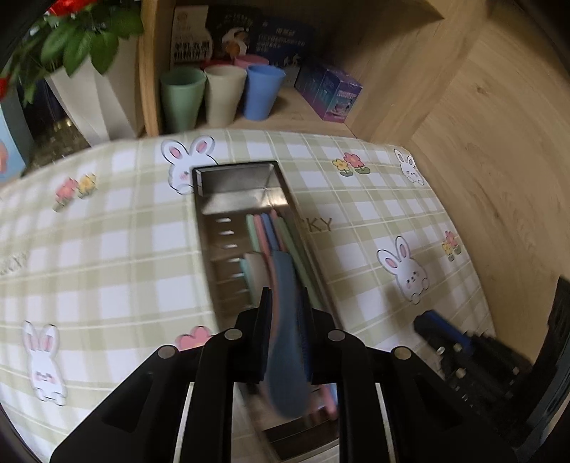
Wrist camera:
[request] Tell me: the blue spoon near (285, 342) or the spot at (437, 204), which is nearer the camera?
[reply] The blue spoon near (285, 342) is nearer.
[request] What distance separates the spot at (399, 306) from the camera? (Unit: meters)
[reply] Estimated at 0.236 m.
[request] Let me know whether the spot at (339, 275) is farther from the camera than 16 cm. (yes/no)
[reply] Yes
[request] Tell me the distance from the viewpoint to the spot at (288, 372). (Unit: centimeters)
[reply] Roughly 14.2 cm from the viewpoint.
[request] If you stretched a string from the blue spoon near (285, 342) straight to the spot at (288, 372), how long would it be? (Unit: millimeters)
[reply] Approximately 25 mm.
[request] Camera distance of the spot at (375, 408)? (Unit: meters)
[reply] Looks like 0.042 m.
